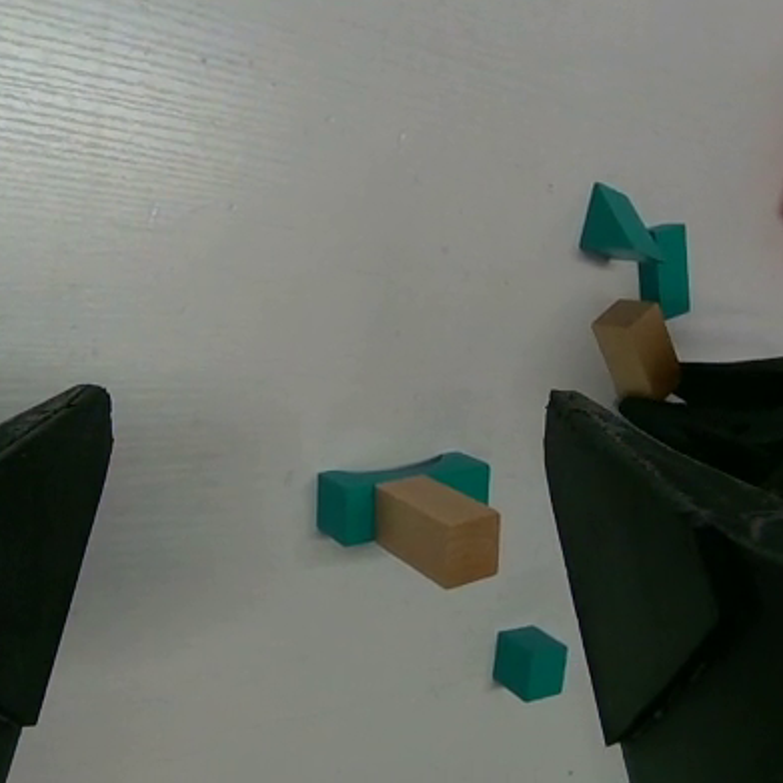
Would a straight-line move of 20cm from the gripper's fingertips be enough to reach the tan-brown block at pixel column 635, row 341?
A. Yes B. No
B
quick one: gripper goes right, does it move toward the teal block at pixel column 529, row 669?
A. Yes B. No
A
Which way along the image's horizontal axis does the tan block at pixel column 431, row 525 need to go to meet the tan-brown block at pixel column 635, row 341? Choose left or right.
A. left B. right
B
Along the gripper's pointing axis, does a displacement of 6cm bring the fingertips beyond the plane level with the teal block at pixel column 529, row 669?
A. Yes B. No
A
